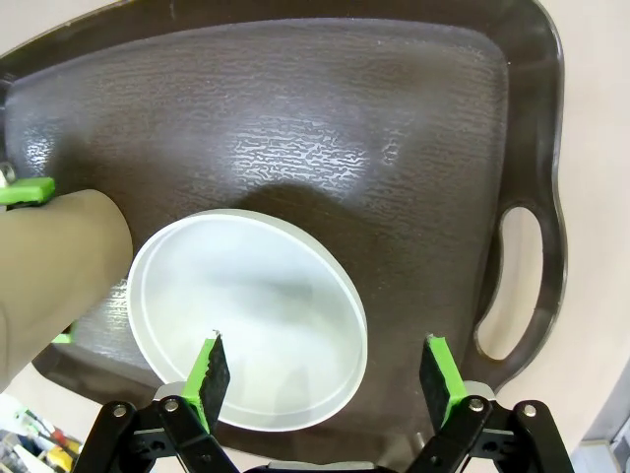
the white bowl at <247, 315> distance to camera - 18.7 centimeters
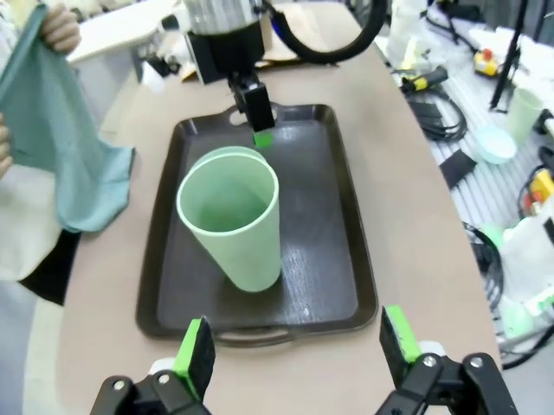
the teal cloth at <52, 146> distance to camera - 39.1 centimeters
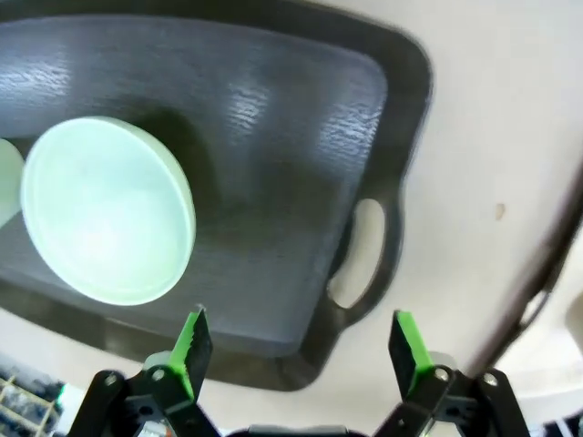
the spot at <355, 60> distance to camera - 17.3 centimeters
